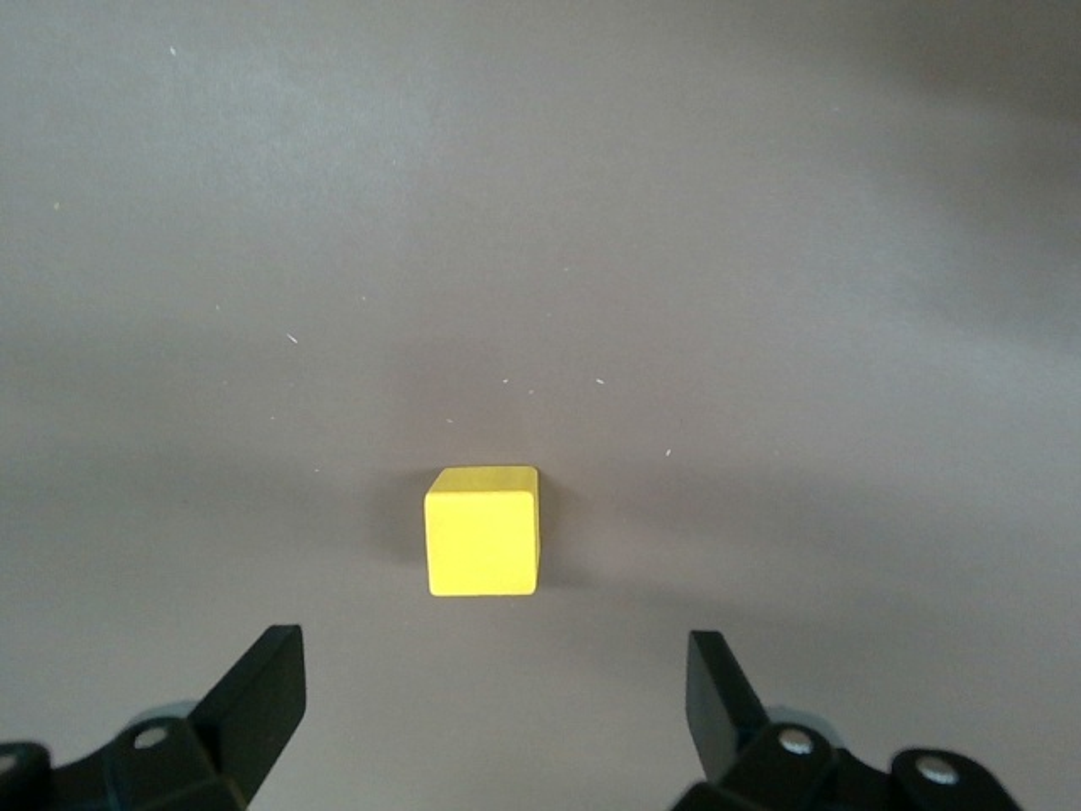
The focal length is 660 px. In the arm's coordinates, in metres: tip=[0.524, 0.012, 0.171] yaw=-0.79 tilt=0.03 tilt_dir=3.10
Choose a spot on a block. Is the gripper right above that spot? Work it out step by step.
Block: pixel (482, 514)
Where the gripper would land: (524, 506)
Error right in the image ≈ -0.019 m
Error up in the image ≈ -0.004 m
Image right, in the arm's axes = (cos(yaw), sin(yaw)) = (cos(-0.79), sin(-0.79)) = (0.704, -0.710)
Image up, in the arm's axes = (-sin(yaw), cos(yaw)) = (0.710, 0.704)
Move = error right × image right + error up × image up = -0.019 × (0.704, -0.710) + (-0.004) × (0.710, 0.704) = (-0.016, 0.011) m
Target = tip + move = (0.524, 0.012) + (-0.016, 0.011) = (0.508, 0.023) m
Length of the move = √((-0.016)² + 0.011²) = 0.019 m
Lined up (within 0.02 m)? 0.019 < 0.02, so yes
